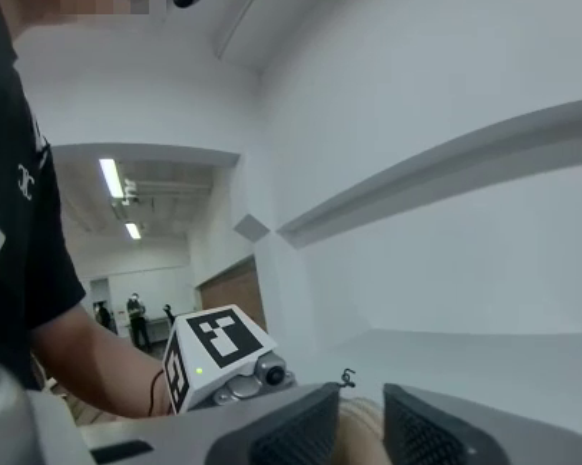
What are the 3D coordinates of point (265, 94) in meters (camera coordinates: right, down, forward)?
(-0.288, -1.315, 2.034)

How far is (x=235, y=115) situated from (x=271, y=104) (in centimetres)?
32.7

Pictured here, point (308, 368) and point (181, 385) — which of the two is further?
point (308, 368)

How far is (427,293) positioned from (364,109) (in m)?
0.957

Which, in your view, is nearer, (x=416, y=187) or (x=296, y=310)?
(x=416, y=187)

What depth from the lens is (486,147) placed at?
634 mm

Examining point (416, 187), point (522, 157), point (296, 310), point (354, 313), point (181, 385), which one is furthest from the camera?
point (296, 310)

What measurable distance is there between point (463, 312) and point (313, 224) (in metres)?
1.135

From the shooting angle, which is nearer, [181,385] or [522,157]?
[181,385]

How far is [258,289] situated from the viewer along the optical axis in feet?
8.373

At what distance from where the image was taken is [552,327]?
0.353m

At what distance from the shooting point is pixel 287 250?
5.678 feet

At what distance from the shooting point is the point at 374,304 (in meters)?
1.089

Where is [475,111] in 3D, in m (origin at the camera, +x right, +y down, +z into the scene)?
(0.603, -0.476, 0.568)

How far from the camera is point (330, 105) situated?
48.83 inches

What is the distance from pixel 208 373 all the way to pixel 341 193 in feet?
3.617

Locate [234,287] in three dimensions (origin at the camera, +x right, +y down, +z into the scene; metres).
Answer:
(-0.874, 0.802, 3.279)

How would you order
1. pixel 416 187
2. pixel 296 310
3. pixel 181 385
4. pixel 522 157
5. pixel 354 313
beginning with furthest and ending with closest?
pixel 296 310 → pixel 354 313 → pixel 416 187 → pixel 522 157 → pixel 181 385

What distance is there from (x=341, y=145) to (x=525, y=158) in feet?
2.823

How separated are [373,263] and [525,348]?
2.711ft

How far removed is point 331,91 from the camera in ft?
4.053

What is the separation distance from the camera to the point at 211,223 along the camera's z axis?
3.803 meters

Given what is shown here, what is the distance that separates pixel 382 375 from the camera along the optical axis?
1.806ft
